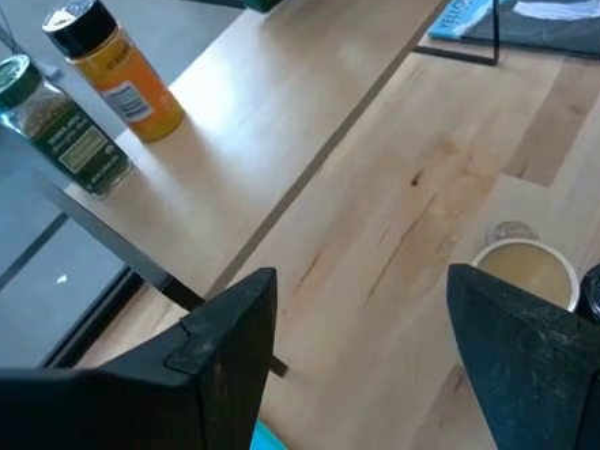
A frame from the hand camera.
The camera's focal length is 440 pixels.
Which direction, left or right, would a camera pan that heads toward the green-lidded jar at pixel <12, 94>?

Left.

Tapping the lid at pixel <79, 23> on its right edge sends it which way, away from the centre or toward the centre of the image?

Away from the centre.

